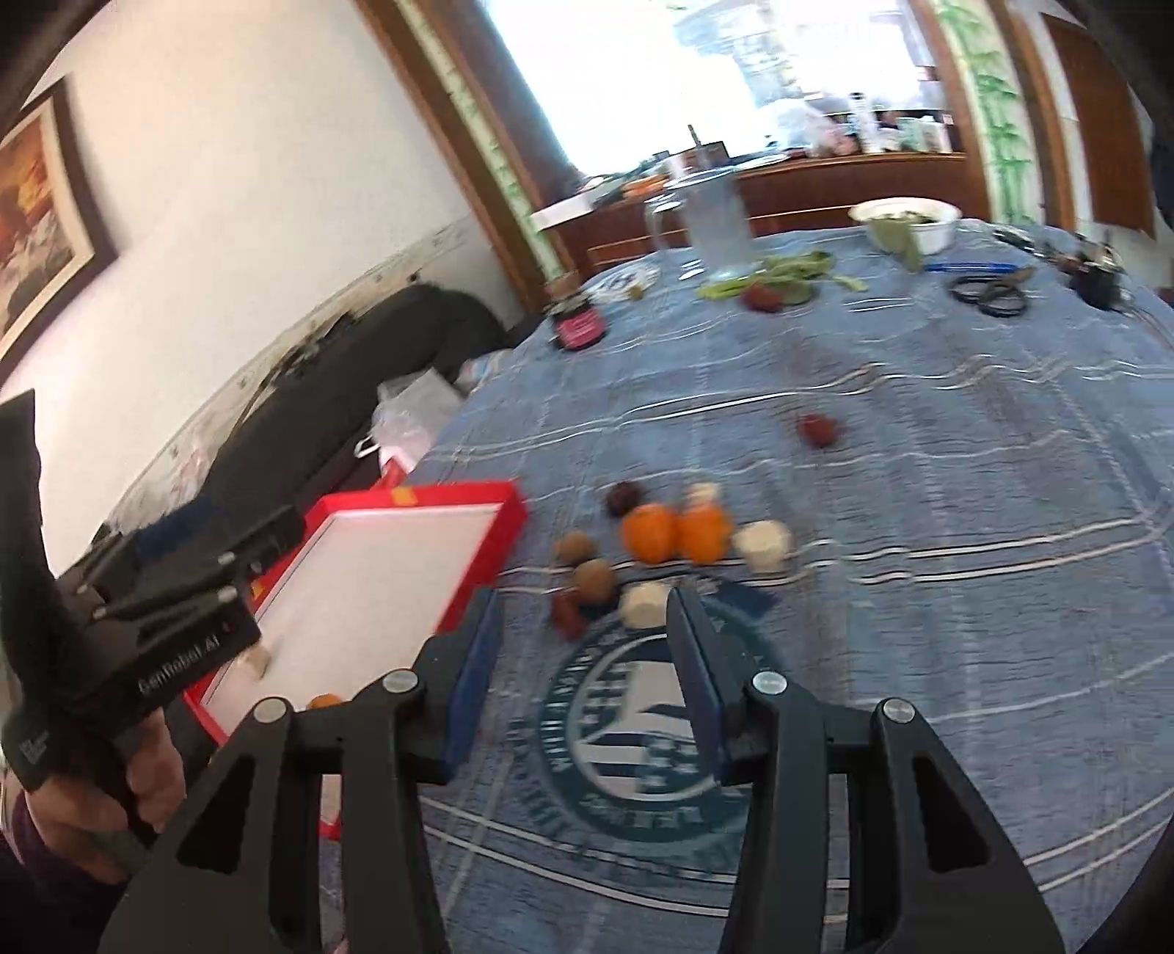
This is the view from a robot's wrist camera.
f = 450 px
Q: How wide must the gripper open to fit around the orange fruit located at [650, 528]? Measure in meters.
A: around 0.030 m
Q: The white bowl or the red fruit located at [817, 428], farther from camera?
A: the white bowl
